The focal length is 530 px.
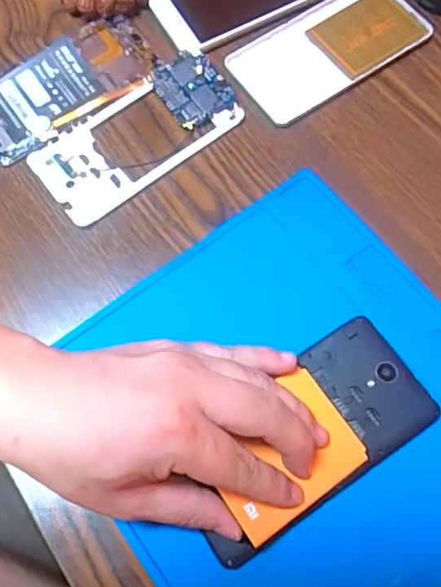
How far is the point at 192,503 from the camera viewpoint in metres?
0.26

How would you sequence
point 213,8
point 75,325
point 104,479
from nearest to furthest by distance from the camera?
point 104,479 < point 75,325 < point 213,8

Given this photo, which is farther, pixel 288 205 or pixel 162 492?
pixel 288 205

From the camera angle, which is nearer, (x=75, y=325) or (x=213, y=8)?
(x=75, y=325)

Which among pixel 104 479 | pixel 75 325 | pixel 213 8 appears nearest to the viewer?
pixel 104 479

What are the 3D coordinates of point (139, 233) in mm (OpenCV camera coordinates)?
(-54, -39, 346)

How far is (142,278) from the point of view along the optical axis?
13.18 inches

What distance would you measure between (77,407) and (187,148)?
20.3 cm

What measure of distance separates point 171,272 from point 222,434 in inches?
4.88

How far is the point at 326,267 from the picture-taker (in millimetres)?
336

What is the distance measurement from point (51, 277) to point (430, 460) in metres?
0.25

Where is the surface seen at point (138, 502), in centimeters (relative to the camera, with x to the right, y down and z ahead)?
(-4.0, 10.1, 25.0)

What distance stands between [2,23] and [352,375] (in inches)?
14.78

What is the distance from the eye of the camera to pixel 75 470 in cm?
23.7

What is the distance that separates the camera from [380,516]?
286mm

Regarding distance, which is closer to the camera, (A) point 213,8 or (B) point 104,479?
(B) point 104,479

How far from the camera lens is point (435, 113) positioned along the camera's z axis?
381 mm

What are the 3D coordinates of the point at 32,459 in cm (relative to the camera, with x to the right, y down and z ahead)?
(-8.9, 7.9, 24.3)

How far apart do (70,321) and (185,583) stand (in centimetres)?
16.4

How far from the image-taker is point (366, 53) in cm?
38.9

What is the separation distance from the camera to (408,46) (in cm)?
39.4

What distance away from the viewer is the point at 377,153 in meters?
0.37
